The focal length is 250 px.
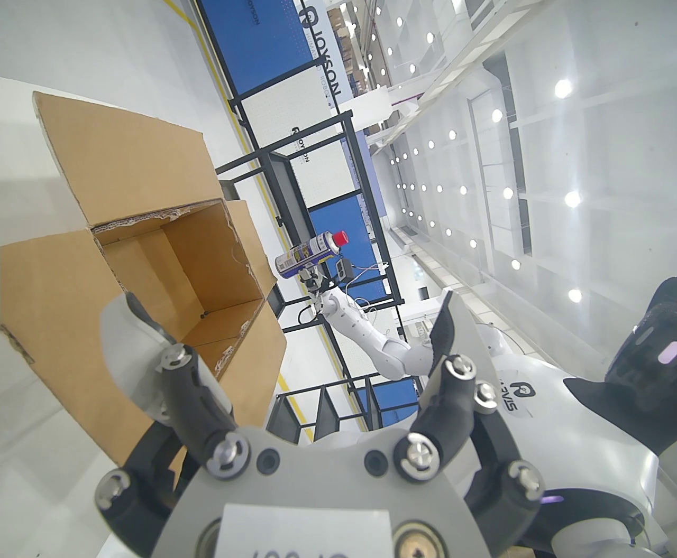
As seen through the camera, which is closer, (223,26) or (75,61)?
(75,61)

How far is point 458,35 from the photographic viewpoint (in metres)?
3.51

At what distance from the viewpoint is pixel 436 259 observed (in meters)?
6.34

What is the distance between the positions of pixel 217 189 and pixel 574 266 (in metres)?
4.92

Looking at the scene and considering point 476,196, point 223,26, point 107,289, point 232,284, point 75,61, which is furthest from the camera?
point 476,196

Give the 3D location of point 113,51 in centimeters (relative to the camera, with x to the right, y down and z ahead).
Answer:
(-121.7, -134.8, 130.6)

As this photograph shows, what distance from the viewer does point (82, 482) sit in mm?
277

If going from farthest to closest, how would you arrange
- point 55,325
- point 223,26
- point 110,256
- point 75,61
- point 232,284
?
point 223,26 > point 75,61 > point 232,284 > point 110,256 > point 55,325

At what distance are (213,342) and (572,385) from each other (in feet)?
1.97

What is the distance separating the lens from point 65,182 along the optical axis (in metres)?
0.21

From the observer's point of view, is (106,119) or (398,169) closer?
(106,119)

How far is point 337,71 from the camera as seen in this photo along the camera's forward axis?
8.770 ft

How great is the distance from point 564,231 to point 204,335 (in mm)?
4851

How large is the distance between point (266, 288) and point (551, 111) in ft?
14.99

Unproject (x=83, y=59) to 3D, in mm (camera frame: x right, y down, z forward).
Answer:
(-1199, -1124, 1104)

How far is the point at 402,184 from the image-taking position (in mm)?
6266

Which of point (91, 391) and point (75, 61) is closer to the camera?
point (91, 391)

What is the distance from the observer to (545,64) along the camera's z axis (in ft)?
9.40

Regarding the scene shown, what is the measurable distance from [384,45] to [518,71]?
107.45 inches

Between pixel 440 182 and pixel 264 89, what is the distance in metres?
4.46

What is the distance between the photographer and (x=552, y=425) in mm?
326

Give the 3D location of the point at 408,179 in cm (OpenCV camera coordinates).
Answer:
(209.5, -258.3, 620.1)

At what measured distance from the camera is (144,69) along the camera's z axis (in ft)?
5.07
